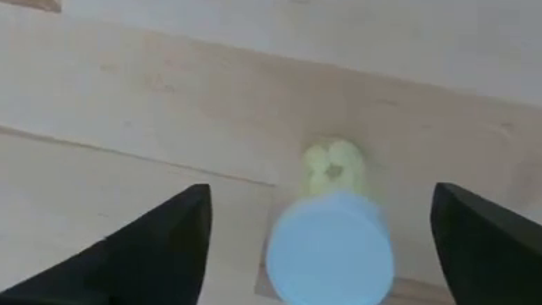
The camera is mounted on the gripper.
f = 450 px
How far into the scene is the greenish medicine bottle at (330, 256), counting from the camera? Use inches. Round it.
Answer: 4 inches from the camera.
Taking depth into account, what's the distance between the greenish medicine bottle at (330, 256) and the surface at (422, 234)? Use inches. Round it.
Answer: I'd say 3 inches.
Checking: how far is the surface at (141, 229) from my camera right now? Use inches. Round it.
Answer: I'd say 3 inches.
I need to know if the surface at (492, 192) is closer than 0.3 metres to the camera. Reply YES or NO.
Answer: YES
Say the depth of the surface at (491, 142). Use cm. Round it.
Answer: Depth: 15 centimetres.
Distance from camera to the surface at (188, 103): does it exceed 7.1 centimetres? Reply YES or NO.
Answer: YES
